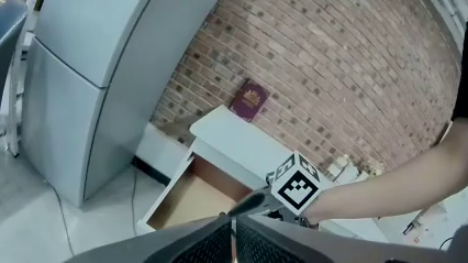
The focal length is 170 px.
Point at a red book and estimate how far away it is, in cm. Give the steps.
Location: (252, 95)
Opposite edges: (237, 92), (260, 107)
Size in the image = √((260 − 237)² + (107 − 92)²) = 27 px
Physical size ≈ 16.0 cm
Distance = focal length × physical size / size in the image = 170 × 16.0 / 27 = 100.7 cm
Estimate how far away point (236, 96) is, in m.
0.959
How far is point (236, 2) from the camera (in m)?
0.826
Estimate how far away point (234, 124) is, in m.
0.786
